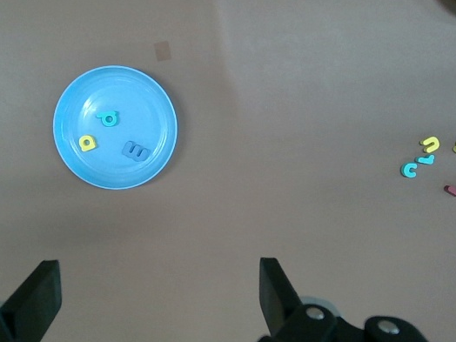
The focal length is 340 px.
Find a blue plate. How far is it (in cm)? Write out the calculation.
Location: (115, 125)
Endpoints: (87, 72), (143, 183)
Apparent size = √((143 − 87)² + (183 − 72)²) = 124 px
Physical size ≈ 19.9 cm
Distance = focal length × physical size / apparent size = 340 × 19.9 / 124 = 54.6 cm
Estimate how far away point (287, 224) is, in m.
0.58
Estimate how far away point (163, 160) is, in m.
0.55
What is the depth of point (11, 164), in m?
0.57
